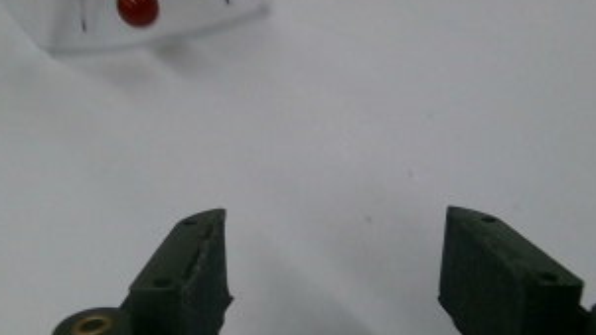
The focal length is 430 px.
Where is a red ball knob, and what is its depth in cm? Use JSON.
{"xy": [139, 6], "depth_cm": 17.6}
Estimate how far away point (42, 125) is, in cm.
19.1
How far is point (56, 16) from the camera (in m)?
0.231
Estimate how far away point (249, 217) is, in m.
0.159
